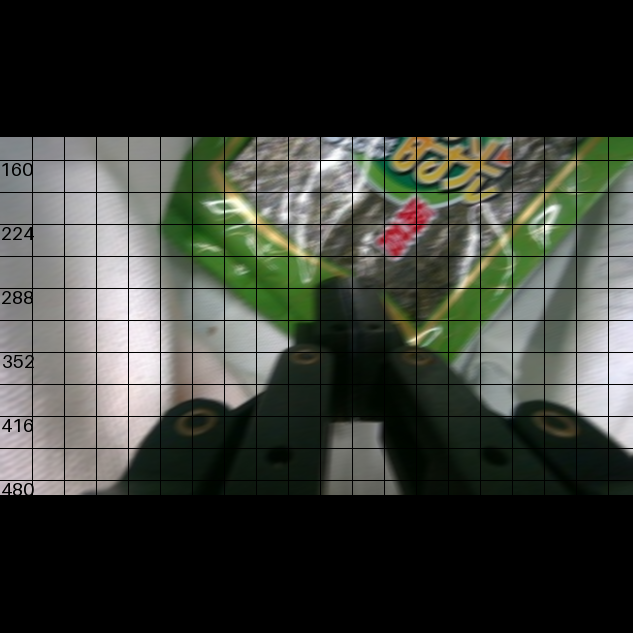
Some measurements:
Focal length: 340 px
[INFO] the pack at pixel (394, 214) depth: 0.104 m
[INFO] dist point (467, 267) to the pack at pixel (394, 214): 0.028 m
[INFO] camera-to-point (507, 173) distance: 0.108 m
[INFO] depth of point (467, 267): 0.103 m
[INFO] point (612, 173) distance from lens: 0.107 m
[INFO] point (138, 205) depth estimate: 0.075 m
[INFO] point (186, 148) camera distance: 0.100 m
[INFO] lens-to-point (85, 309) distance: 0.055 m
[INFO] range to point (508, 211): 0.106 m
